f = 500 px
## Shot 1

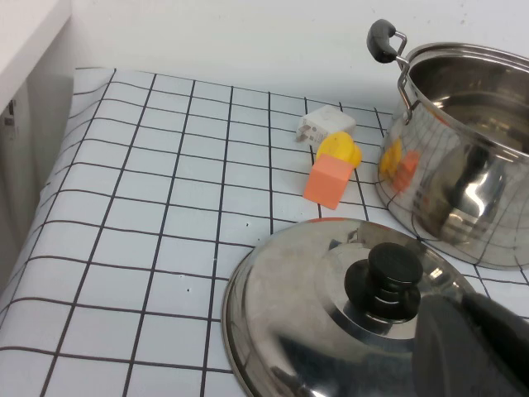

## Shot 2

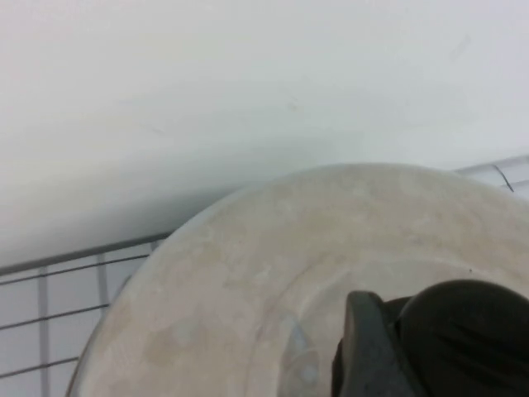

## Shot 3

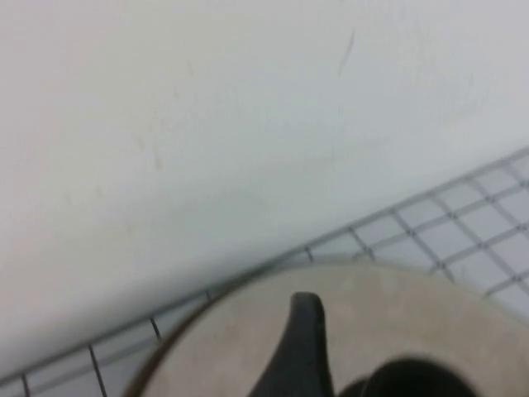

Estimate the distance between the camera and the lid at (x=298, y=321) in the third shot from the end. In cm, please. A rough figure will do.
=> Its depth is about 33 centimeters.
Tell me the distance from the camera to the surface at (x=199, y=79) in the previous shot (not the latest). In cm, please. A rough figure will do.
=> Maybe 37 centimeters.
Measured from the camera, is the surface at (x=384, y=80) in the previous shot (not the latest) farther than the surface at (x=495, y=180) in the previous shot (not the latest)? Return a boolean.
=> false
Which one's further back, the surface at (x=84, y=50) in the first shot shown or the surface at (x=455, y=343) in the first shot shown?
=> That would be the surface at (x=84, y=50) in the first shot shown.
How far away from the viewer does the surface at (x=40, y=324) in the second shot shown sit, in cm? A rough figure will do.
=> About 43 centimeters.
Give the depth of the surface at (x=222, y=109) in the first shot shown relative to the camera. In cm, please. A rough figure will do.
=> Somewhere near 62 centimeters.
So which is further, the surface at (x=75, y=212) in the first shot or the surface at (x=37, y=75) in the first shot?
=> Probably the surface at (x=37, y=75) in the first shot.
